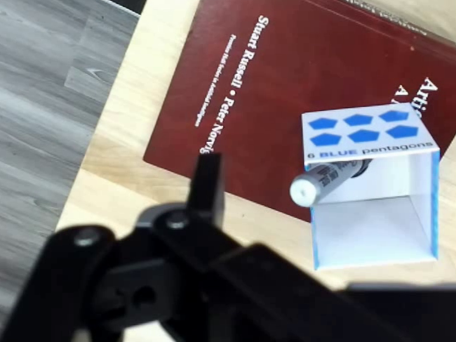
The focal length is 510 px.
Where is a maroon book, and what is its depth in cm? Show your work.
Position in the image: (294, 49)
Opposite edges: (272, 207), (360, 1)
Apparent span = √((360 − 272)² + (207 − 1)²) = 224 px
Real span ≈ 19.7 cm
Distance from the camera = focal length × real span / apparent span = 510 × 19.7 / 224 = 44.9 cm
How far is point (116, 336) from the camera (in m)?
0.113
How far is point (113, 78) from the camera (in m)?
1.382
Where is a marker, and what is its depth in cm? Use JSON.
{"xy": [322, 179], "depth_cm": 32.6}
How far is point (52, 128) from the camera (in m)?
1.442
